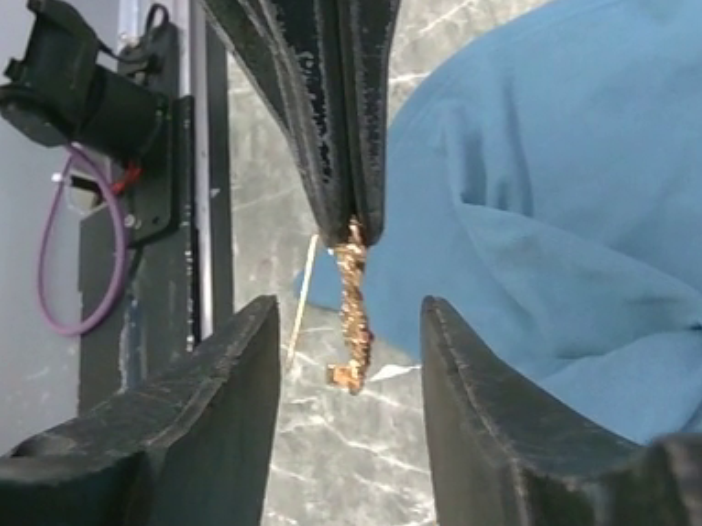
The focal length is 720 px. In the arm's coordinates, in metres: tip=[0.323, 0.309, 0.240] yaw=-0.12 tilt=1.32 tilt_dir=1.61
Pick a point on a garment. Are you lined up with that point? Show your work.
Garment: at (671, 186)
Going straight down, the gripper lands at: (629, 426)
Gap right in the picture ≈ 0.034 m
Gap up in the picture ≈ 0.109 m
Picture right, in the arm's axes = (cos(yaw), sin(yaw)) = (cos(-0.12), sin(-0.12)) = (0.993, -0.120)
Picture up, in the arm's axes = (-sin(yaw), cos(yaw)) = (0.120, 0.993)
Move = gap right * picture right + gap up * picture up = 0.034 * (0.993, -0.120) + 0.109 * (0.120, 0.993) = (0.047, 0.104) m
Target = tip + move = (0.323, 0.309) + (0.047, 0.104) = (0.370, 0.413) m
Distance to move = sqrt(0.047^2 + 0.104^2) = 0.114 m
Lined up (within 0.02 m)? 0.114 >= 0.02, so no
